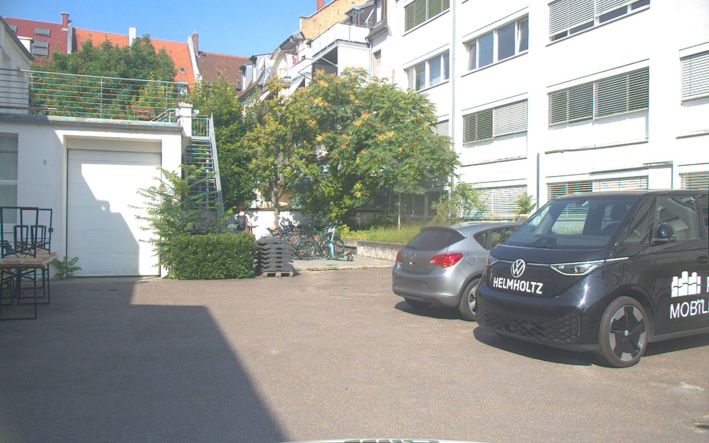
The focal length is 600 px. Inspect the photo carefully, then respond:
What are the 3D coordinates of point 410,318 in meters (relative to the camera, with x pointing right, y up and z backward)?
(0.78, -1.49, -9.33)

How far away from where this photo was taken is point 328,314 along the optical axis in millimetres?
9483

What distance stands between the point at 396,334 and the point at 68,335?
13.8 feet

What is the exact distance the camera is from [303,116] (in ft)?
77.2

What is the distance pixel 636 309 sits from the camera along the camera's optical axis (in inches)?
254

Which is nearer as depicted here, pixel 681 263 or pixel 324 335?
pixel 681 263

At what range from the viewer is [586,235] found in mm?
6830

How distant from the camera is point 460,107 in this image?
2617 centimetres

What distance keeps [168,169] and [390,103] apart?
10.9 metres

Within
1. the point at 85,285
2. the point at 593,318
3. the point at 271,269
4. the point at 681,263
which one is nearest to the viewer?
the point at 593,318

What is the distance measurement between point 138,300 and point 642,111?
1511cm

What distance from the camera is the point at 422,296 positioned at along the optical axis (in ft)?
30.6

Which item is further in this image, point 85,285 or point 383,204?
point 383,204

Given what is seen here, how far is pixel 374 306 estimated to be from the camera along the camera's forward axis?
421 inches

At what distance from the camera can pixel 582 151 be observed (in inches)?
783

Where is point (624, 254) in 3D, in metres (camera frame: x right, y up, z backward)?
(2.79, -0.37, -6.30)

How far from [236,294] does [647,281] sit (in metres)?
8.07

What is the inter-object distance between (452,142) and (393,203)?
400cm

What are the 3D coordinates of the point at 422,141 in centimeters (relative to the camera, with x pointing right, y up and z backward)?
(242, 284, -2315)

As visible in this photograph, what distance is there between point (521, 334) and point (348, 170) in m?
17.8

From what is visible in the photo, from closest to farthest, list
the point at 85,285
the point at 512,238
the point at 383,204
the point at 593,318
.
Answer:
the point at 593,318
the point at 512,238
the point at 85,285
the point at 383,204

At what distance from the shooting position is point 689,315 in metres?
6.73
